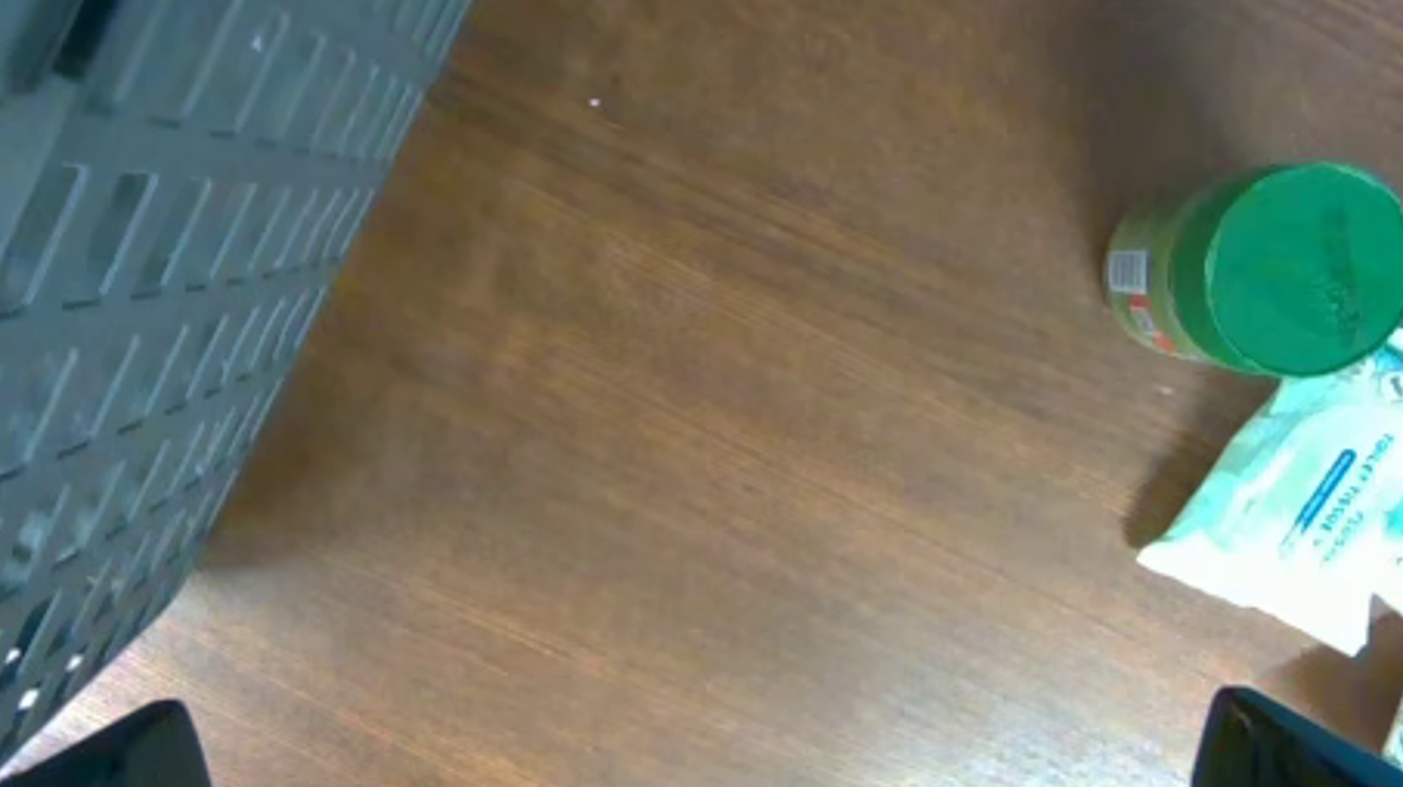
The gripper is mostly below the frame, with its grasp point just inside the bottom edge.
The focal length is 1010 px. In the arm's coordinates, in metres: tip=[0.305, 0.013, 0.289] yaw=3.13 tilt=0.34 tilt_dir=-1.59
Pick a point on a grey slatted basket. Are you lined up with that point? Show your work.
Grey slatted basket: at (103, 243)
Spot straight below the gripper: (706, 396)
Error right in the image ~ -0.110 m
Error up in the image ~ 0.050 m
Image right, in the arm's axes = (cos(yaw), sin(yaw)) = (cos(3.13), sin(3.13)) = (-1.000, 0.012)
Image up, in the arm's axes = (-sin(yaw), cos(yaw)) = (-0.012, -1.000)
Move = error right * image right + error up * image up = -0.110 * (-1.000, 0.012) + 0.050 * (-0.012, -1.000) = (0.109, -0.051) m
Goal = tip + move = (0.305, 0.013) + (0.109, -0.051) = (0.414, -0.038) m
Length of the move = sqrt(0.109**2 + (-0.051)**2) = 0.120 m
Lined up (within 0.02 m)? 0.120 >= 0.02, so no
